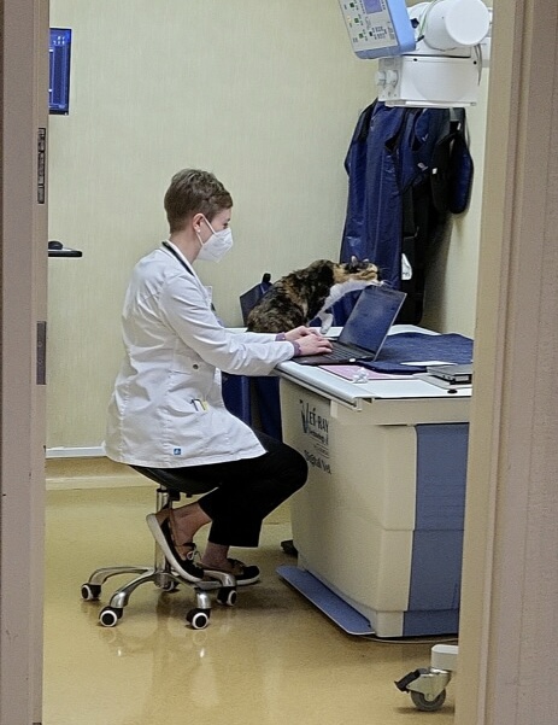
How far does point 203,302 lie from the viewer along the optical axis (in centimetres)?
341

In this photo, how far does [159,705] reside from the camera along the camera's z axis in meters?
2.92

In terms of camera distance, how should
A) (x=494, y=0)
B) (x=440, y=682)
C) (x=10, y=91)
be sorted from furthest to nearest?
(x=440, y=682), (x=494, y=0), (x=10, y=91)

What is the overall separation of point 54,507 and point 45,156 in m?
2.98

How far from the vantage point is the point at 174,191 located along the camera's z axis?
140 inches

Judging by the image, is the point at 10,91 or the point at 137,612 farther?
the point at 137,612

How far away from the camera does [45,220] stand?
1823mm

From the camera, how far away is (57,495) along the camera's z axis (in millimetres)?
4738

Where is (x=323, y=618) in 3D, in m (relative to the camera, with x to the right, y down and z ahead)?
(0.13, 0.77, 3.56)

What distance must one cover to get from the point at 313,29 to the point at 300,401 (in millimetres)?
1851

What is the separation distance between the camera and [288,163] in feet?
16.1

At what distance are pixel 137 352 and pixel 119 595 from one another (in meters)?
0.71

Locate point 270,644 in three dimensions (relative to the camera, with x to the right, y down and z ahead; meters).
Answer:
(-0.02, 0.79, 3.34)

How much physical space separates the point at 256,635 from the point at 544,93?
199 cm

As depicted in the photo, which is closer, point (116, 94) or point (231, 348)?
point (231, 348)

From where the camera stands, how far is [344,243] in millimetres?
4887

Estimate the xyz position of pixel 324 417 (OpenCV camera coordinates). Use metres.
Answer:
(0.14, 0.17, 3.54)

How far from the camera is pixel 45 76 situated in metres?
1.79

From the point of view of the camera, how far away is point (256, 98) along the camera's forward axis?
4.83 meters

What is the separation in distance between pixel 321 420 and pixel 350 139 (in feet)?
5.84

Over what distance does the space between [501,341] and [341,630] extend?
5.52 feet

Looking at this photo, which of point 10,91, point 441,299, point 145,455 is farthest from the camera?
point 441,299

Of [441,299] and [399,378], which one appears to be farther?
[441,299]
